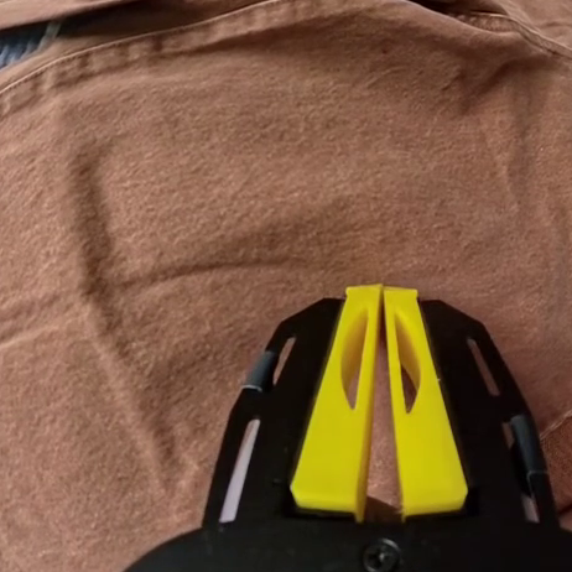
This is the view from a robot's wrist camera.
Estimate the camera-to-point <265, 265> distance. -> roughly 12in
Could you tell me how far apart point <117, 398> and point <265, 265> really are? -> roughly 7in
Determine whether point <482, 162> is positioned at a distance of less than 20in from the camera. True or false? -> true
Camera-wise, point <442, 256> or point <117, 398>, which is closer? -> point <117, 398>
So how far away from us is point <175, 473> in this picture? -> roughly 11in
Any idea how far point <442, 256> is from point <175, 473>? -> roughly 13in
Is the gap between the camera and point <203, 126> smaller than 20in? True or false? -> true
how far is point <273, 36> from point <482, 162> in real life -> roughly 11in
